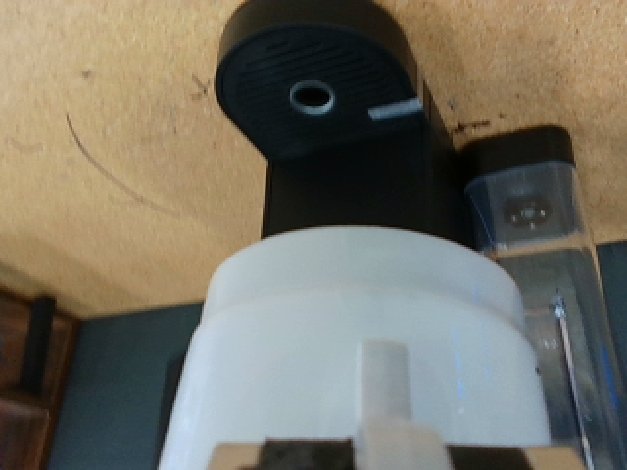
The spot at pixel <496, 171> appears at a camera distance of 42.5 centimetres.
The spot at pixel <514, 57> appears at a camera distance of 36.9 centimetres.
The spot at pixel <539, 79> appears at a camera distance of 38.4 centimetres.
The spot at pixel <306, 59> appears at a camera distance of 33.6 centimetres.
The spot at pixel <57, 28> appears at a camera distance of 36.6 centimetres.
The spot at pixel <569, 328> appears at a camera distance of 36.6 centimetres.
